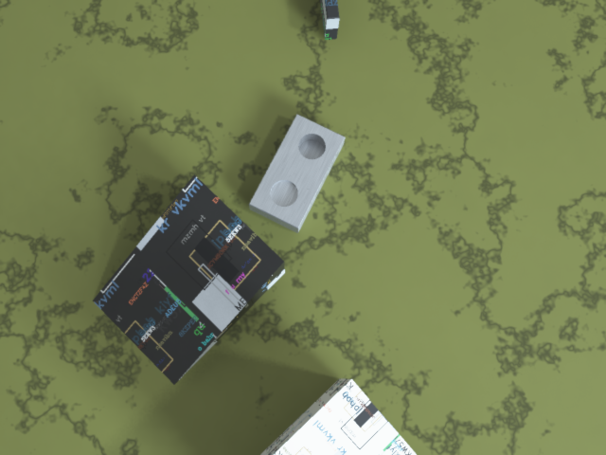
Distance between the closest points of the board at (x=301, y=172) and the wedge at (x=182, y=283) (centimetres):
1.5
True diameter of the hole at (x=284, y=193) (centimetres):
1.9
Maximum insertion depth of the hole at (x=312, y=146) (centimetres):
1.4
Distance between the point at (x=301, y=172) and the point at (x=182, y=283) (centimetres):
11.0
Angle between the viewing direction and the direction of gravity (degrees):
12
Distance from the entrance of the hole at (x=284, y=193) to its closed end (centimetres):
0.4
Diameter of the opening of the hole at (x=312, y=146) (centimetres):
1.9
